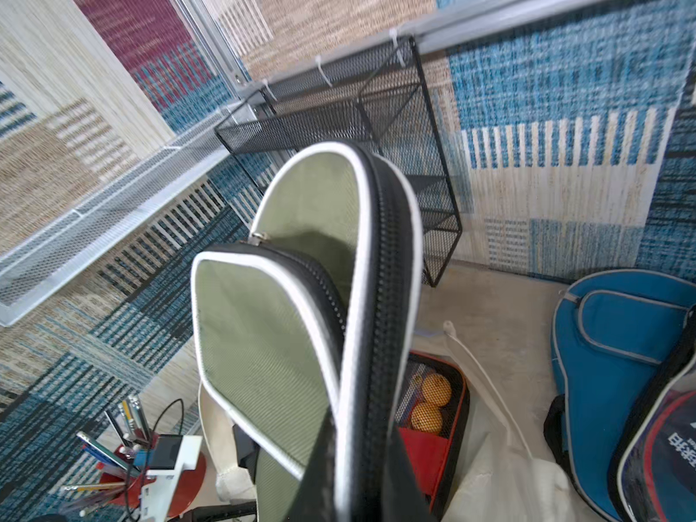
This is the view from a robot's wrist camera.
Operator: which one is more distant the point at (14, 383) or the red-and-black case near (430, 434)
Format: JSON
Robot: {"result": "point at (14, 383)"}
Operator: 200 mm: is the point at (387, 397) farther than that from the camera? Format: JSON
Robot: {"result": false}
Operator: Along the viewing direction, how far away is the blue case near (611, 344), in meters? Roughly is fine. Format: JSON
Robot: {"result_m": 0.34}
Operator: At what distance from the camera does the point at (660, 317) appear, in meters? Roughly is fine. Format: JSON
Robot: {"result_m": 0.34}
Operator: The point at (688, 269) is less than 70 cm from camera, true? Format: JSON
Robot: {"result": true}
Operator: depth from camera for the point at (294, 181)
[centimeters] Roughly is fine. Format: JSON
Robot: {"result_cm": 14}
